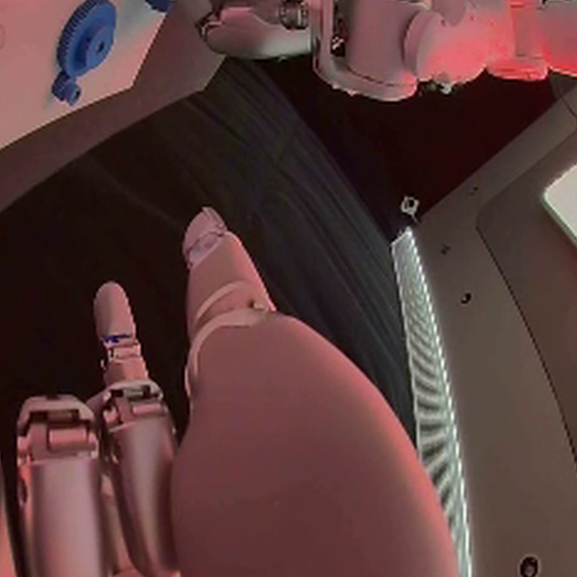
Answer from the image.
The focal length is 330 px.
What's the depth of the spot at pixel (x=302, y=198) in this frame? Use a full sentence.
Answer:
The spot at pixel (x=302, y=198) has a depth from the camera of 1.90 metres.
With the spot at pixel (x=122, y=87) as zero, what's the depth of the spot at pixel (x=383, y=126)? Use a full sentence.
Answer:
Relative to the camera, the spot at pixel (x=383, y=126) is deeper than the spot at pixel (x=122, y=87) by 2.59 metres.
which is deeper the spot at pixel (x=287, y=191) or the spot at pixel (x=321, y=149)
Use a full sentence.
Answer:
Between the spot at pixel (x=287, y=191) and the spot at pixel (x=321, y=149), the more distant from the lens is the spot at pixel (x=321, y=149).
